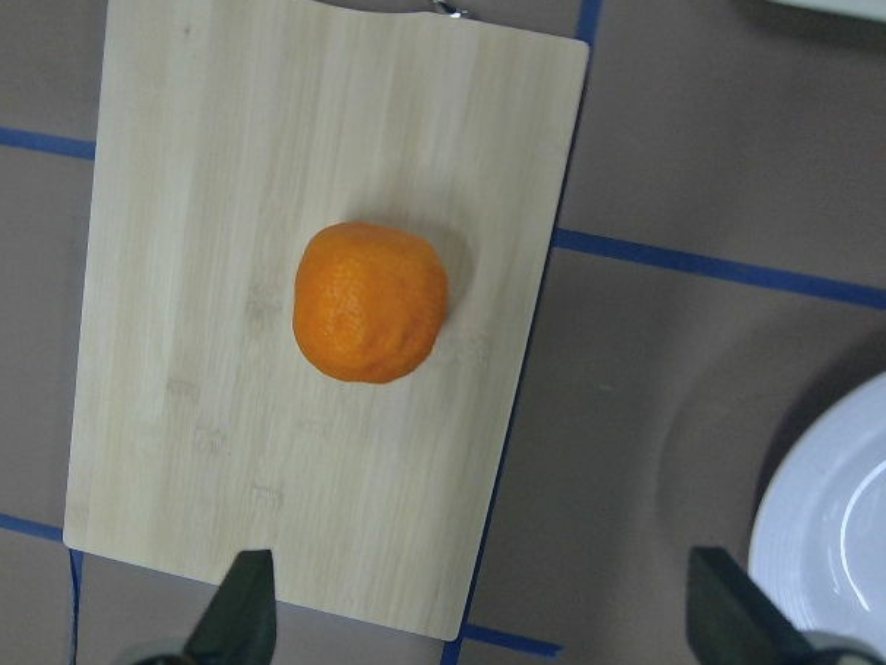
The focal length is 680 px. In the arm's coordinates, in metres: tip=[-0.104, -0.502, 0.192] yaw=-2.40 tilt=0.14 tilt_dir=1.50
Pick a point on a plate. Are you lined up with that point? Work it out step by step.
Plate: pixel (819, 532)
Going straight down, the gripper lands at: (484, 363)
Error right in the image ≈ 0.170 m
Error up in the image ≈ -0.085 m
Image right, in the arm's axes = (cos(yaw), sin(yaw)) = (cos(-2.40), sin(-2.40)) = (-0.737, -0.675)
Image up, in the arm's axes = (-sin(yaw), cos(yaw)) = (0.675, -0.737)
Move = error right × image right + error up × image up = 0.170 × (-0.737, -0.675) + (-0.085) × (0.675, -0.737) = (-0.183, -0.052) m
Target = tip + move = (-0.104, -0.502) + (-0.183, -0.052) = (-0.287, -0.554) m
Length of the move = √((-0.183)² + (-0.052)²) = 0.190 m
Lined up (within 0.02 m)? 0.190 ≥ 0.02, so no
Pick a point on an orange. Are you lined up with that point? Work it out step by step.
Orange: pixel (370, 281)
Going straight down, the gripper lands at: (484, 363)
Error right in the image ≈ -0.046 m
Error up in the image ≈ 0.050 m
Image right, in the arm's axes = (cos(yaw), sin(yaw)) = (cos(-2.40), sin(-2.40)) = (-0.737, -0.675)
Image up, in the arm's axes = (-sin(yaw), cos(yaw)) = (0.675, -0.737)
Move = error right × image right + error up × image up = -0.046 × (-0.737, -0.675) + 0.050 × (0.675, -0.737) = (0.068, -0.006) m
Target = tip + move = (-0.104, -0.502) + (0.068, -0.006) = (-0.036, -0.508) m
Length of the move = √(0.068² + (-0.006)²) = 0.068 m
Lined up (within 0.02 m)? 0.068 ≥ 0.02, so no
